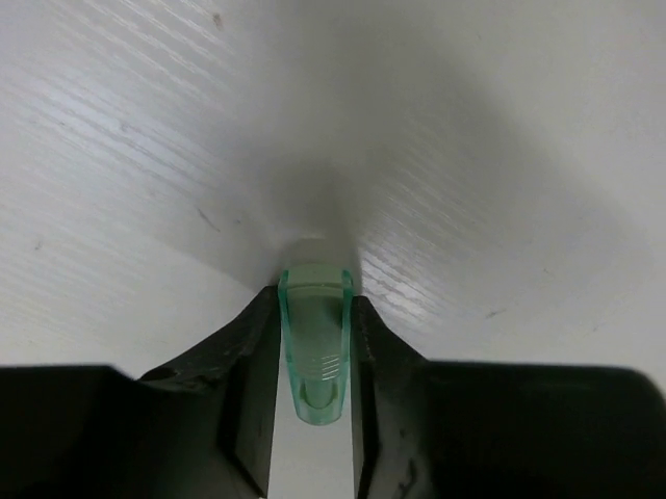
1. Work out how far the spot at x=138, y=80 is from the camera's viewpoint. Give it in centimeters. Format: JSON
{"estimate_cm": 11}
2. Say which is more distant from the camera: the spot at x=87, y=416 or the spot at x=581, y=34. Format: JSON
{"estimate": "spot at x=581, y=34"}
3. Depth estimate for the spot at x=252, y=52, please. Give it in centimeters. Format: JSON
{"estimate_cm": 10}
4. Estimate depth: the spot at x=238, y=20. Give it in centimeters. Format: JSON
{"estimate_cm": 10}
5. how far is the spot at x=87, y=416 from the spot at x=97, y=28 in real life
Give it in centimeters. Format: JSON
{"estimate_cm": 10}
6. Camera distance of the spot at x=97, y=28? Give it in centimeters. Format: JSON
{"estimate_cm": 10}
7. Compute the depth of the spot at x=63, y=20 in camera coordinates. Give it in centimeters. Format: JSON
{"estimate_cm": 10}
8. The spot at x=581, y=34 from the spot at x=138, y=80, distance? Give it in centimeters. Format: JSON
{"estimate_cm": 12}
